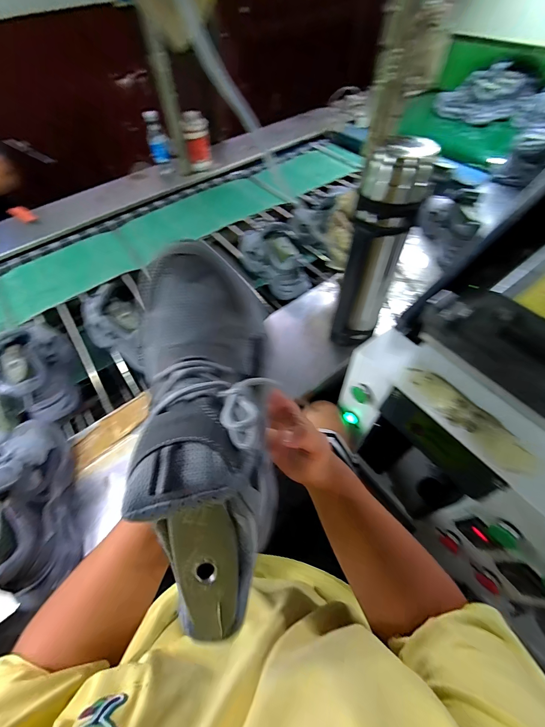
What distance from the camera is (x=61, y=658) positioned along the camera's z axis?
0.282m

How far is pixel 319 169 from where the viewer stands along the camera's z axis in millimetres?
1314

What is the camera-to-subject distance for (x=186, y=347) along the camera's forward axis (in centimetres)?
23.1

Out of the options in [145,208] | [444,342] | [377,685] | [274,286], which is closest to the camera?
[377,685]

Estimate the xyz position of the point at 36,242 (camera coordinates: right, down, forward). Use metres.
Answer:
(-0.837, -0.430, 1.048)

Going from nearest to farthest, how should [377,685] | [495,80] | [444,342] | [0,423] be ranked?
1. [377,685]
2. [444,342]
3. [0,423]
4. [495,80]

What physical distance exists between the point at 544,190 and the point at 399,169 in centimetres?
32.8

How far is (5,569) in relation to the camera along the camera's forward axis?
40.2cm

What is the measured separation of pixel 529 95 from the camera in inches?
52.37

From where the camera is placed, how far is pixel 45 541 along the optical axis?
46.6 cm

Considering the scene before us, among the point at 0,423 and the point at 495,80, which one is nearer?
the point at 0,423

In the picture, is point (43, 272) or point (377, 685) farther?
point (43, 272)

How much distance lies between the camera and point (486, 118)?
1.393m

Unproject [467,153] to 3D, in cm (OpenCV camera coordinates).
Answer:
(99.2, -106.9, 150.2)

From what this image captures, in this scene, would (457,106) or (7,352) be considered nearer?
(7,352)

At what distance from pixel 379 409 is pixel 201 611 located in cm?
47.0

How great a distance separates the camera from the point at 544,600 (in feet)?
1.508

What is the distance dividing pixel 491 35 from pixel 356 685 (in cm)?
247.4

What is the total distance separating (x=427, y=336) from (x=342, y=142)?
137.2 cm

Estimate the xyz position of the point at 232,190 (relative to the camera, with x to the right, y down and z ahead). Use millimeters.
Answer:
(-163, -702, 1201)

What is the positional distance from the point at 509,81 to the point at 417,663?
85.55 inches

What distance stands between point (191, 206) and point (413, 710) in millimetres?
1332

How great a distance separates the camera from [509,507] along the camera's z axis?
0.437 metres
